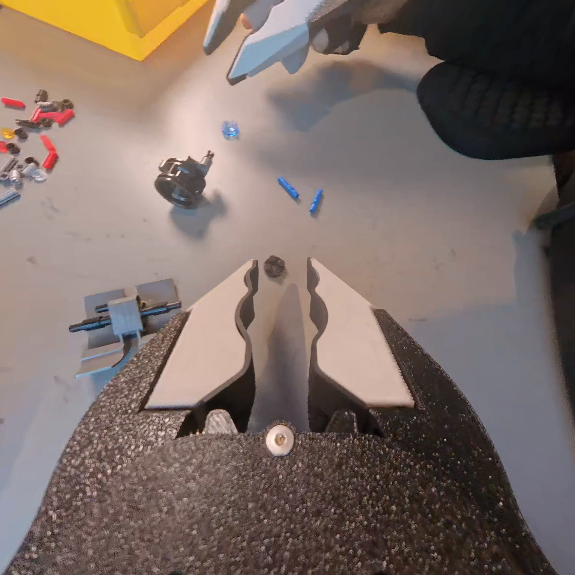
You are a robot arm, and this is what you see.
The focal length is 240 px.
Prompt: Tell me: the spot at (x=391, y=240) or the spot at (x=355, y=532), which is nearer the camera?
Response: spot at (x=355, y=532)

Prompt: Along the optical axis, what's the offset from the spot at (x=305, y=382) to the spot at (x=351, y=208) (millimetres)? Digits only.
Response: 49

Prompt: Could you estimate how far the spot at (x=352, y=253) is from the camera (millimetres)? Digits only.
Response: 193

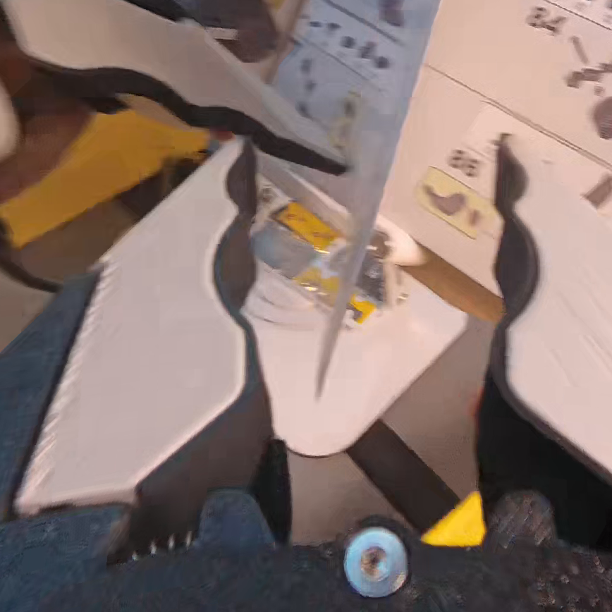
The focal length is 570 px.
Prompt: Tell me: the spot at (x=11, y=270) or the spot at (x=173, y=462), which is nearer the camera?
Response: spot at (x=173, y=462)

Prompt: Along the optical axis, what's the offset from the spot at (x=206, y=465) to the spot at (x=185, y=56) (millimetres)? Digits only.
Response: 79

Prompt: Could you estimate how far the spot at (x=237, y=395) is from the camera (millimetres)? Digits only.
Response: 76

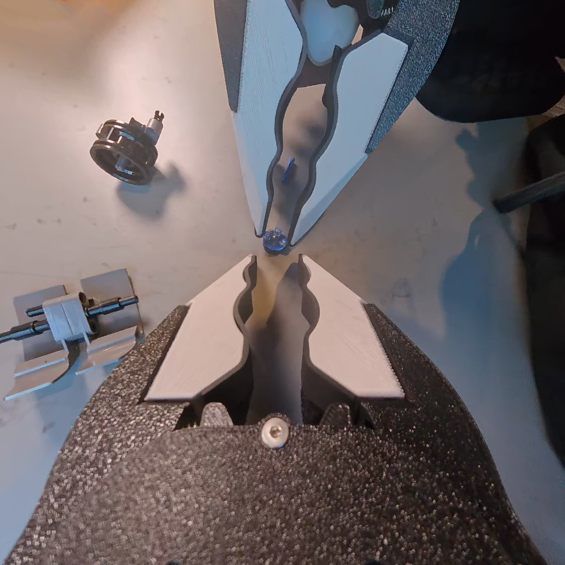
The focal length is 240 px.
Prompt: Tell me: the spot at (x=251, y=241) or the spot at (x=309, y=525), which is nearer the camera?
Response: spot at (x=309, y=525)

Prompt: Could you estimate how far the spot at (x=520, y=178) is from the camera (millimetres)? Digits only.
Response: 220

